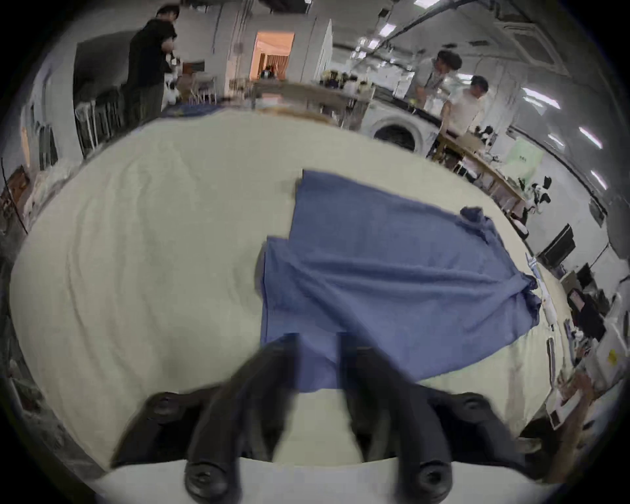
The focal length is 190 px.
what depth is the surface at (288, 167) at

Looks like 13.3 inches.

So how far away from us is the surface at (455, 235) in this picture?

Depth: 12.5 inches.

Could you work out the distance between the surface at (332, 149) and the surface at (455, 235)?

About 15.1 inches, straight-line.

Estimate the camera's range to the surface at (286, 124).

About 22.8 inches.

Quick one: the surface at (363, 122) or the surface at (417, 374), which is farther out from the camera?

The more distant is the surface at (363, 122).

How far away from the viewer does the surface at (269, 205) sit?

It's roughly 9.9 inches from the lens.

